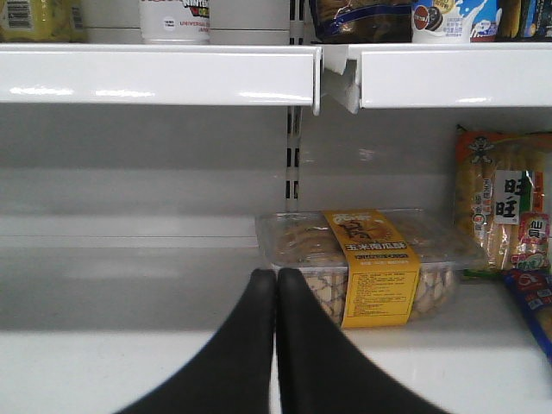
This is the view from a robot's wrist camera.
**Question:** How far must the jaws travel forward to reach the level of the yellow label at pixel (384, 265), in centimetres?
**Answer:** 27 cm.

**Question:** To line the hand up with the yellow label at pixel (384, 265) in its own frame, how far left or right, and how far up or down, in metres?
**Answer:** 0.11 m right, 0.15 m down.

